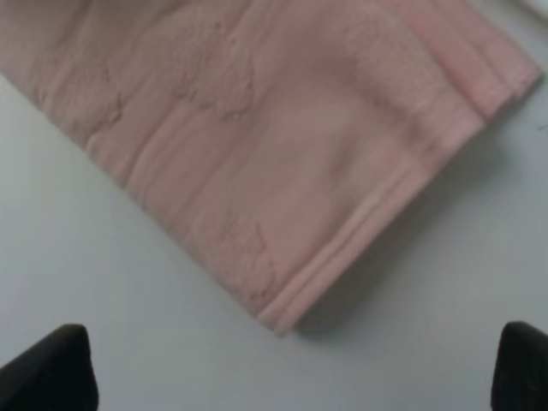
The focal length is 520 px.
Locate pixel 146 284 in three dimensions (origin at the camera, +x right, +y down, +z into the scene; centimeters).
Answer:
(-5.5, 3.3, 22.4)

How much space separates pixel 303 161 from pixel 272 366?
0.09 metres

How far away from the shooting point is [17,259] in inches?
9.31

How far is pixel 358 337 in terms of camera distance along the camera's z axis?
0.679ft

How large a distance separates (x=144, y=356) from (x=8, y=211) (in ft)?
0.29

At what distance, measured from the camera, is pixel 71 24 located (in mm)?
195

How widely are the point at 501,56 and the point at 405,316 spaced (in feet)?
0.32

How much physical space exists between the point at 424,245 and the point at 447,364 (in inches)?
1.92

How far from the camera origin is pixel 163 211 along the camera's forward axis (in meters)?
0.20

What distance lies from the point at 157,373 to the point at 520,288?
0.15 meters

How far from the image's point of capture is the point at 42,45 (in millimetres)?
199

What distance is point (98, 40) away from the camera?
0.20 m

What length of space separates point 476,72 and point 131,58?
0.12 meters

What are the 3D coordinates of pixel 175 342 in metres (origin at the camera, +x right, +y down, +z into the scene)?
(-0.044, 0.059, 0.227)

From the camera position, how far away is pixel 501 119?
18.2cm

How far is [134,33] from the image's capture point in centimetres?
19.2

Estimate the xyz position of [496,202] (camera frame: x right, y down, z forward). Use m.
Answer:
(0.078, -0.002, 0.187)

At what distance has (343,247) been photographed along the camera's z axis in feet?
0.61
